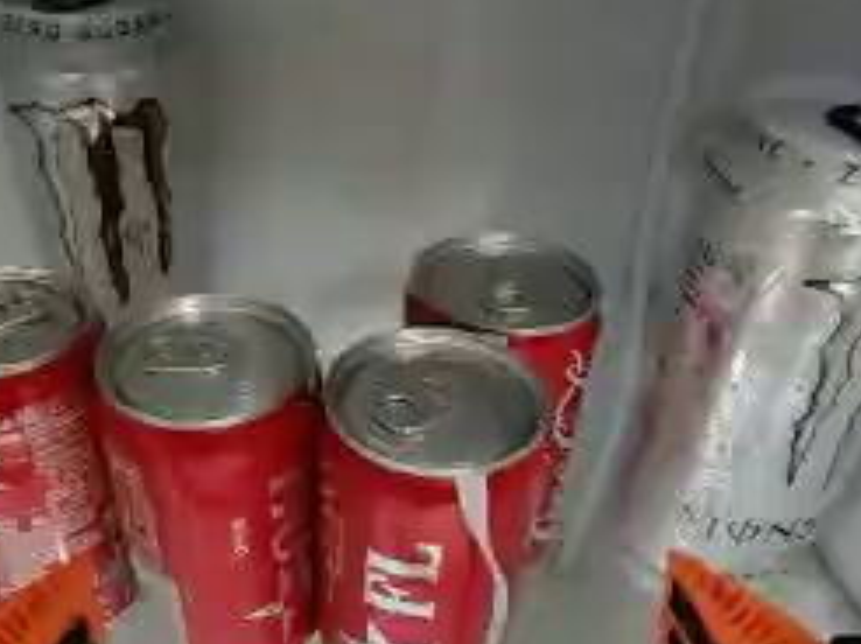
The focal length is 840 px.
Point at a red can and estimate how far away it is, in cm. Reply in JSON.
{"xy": [435, 414], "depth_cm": 19.5}
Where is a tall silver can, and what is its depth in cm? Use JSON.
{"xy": [841, 187], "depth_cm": 18.8}
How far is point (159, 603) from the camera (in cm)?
23.2
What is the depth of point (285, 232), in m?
0.357
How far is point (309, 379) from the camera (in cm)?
20.5
